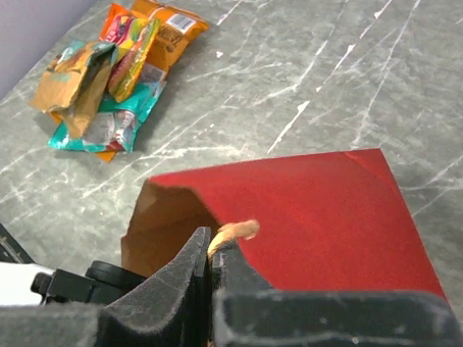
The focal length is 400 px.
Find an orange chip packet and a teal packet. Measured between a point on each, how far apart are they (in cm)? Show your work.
Orange chip packet: at (181, 27), depth ≈ 64.5 cm
Teal packet: at (113, 129), depth ≈ 60.0 cm
Gap in the image plane ≈ 19.6 cm
Depth gap = 64.5 − 60.0 = 4.5 cm
Total distance = √(gap in the image plane² + depth gap²) = √(19.6² + 4.5²) = 20.1 cm
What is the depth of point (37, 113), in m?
0.71
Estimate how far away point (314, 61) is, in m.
0.60
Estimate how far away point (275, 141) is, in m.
0.57
